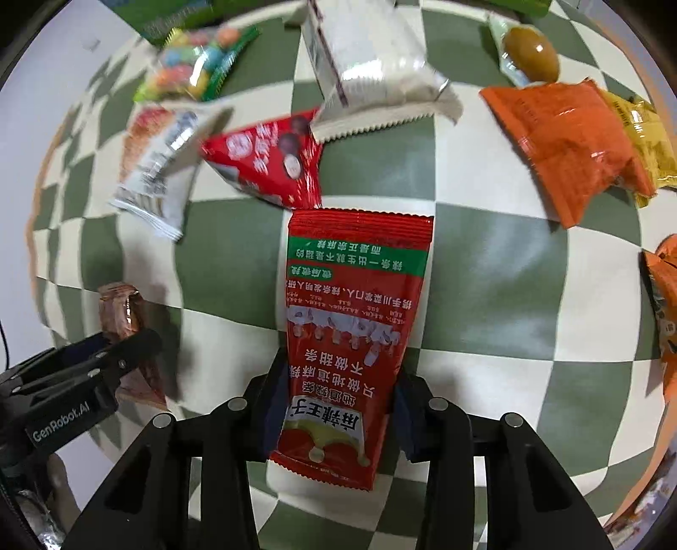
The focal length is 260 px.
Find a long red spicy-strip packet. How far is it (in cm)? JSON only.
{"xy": [355, 317], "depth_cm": 9.1}
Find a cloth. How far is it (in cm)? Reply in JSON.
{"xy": [486, 275], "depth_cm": 10.7}
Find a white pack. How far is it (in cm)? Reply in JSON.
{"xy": [372, 63], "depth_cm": 10.0}
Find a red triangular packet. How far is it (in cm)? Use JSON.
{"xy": [271, 160], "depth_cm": 11.9}
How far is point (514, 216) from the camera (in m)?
0.102
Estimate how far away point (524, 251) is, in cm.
10.2
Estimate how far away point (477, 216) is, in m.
0.106
